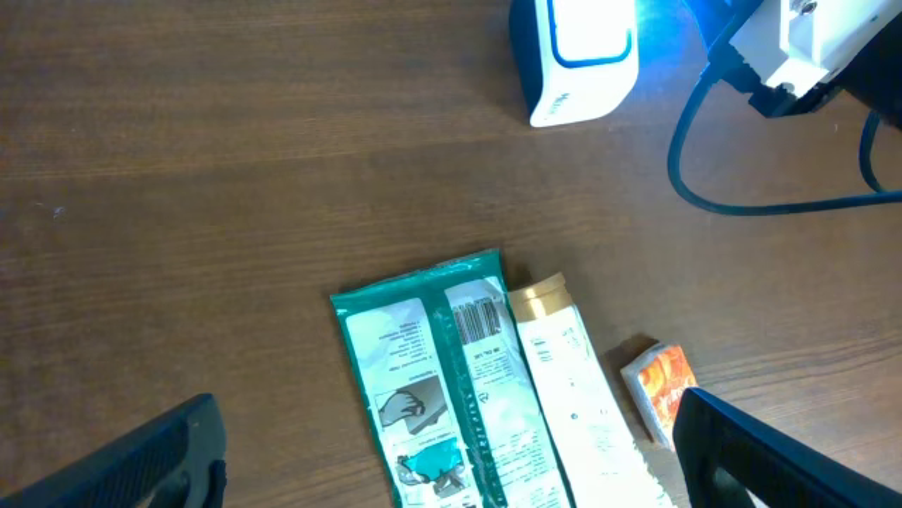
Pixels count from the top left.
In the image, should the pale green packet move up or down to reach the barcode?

up

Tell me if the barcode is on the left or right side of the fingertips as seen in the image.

right

